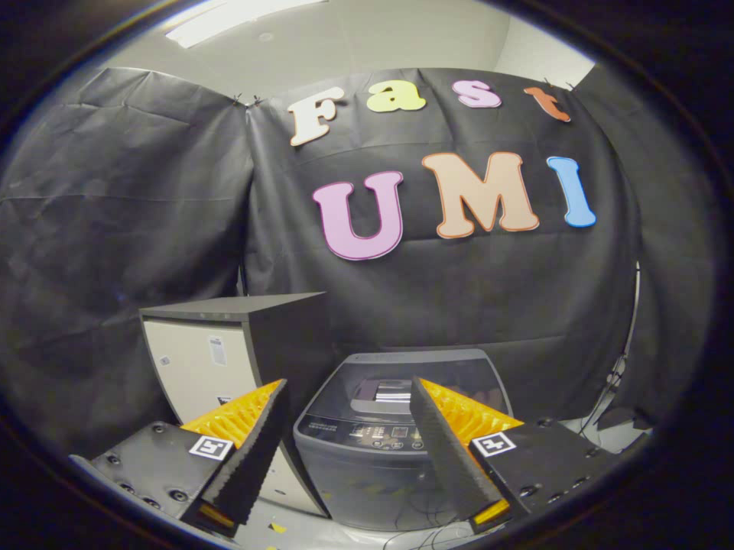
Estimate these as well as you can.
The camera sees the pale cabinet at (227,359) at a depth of 311 mm.
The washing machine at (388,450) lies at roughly 252 mm from the camera.
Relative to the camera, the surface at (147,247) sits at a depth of 498 mm.
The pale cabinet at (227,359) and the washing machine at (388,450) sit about 274 mm from each other.
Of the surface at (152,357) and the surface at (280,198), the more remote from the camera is the surface at (280,198).
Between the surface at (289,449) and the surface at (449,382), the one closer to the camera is the surface at (289,449).
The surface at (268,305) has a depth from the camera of 377 mm.
